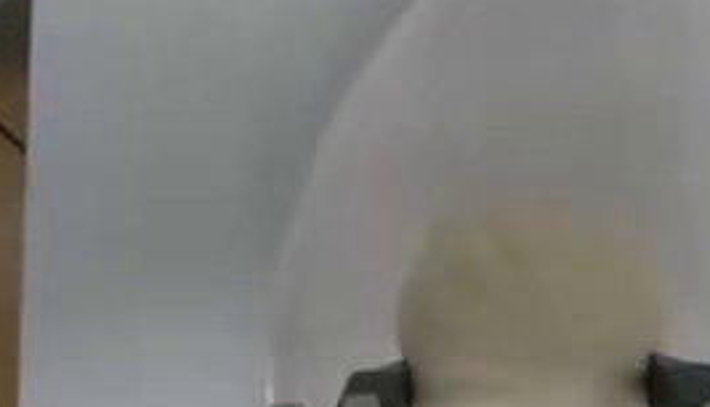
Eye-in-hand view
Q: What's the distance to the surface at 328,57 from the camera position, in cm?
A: 26.5 cm
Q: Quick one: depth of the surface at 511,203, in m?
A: 0.260 m
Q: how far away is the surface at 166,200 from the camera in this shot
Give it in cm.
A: 26.8 cm
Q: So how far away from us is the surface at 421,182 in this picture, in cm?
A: 25.3 cm
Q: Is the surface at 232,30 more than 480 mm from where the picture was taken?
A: no
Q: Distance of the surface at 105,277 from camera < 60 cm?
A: yes
